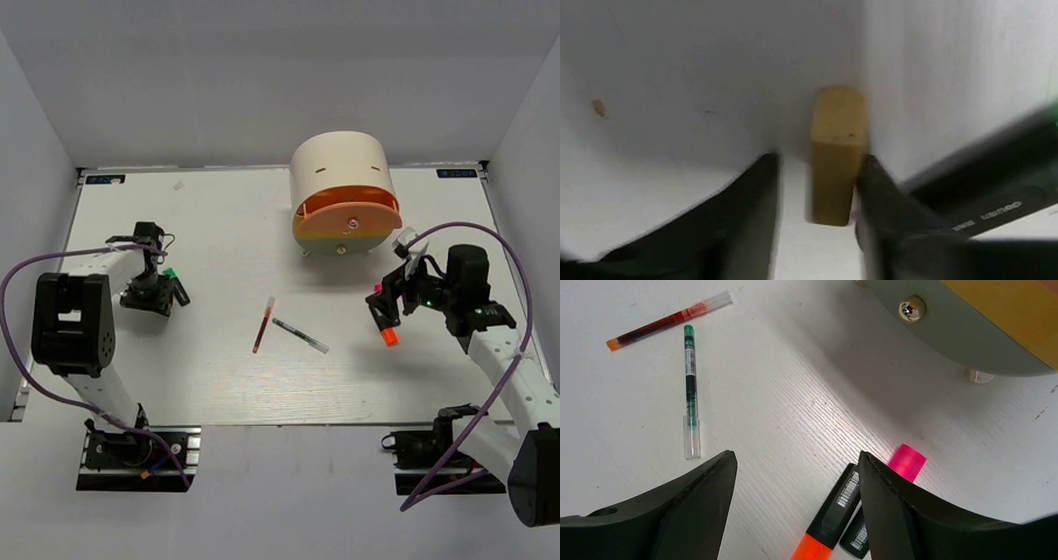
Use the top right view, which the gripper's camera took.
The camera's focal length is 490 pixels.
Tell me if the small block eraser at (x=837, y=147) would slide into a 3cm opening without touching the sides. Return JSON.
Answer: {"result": true}
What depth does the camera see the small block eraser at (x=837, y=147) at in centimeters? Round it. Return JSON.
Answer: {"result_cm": 12}
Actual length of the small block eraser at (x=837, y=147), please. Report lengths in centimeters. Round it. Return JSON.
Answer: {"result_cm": 4}
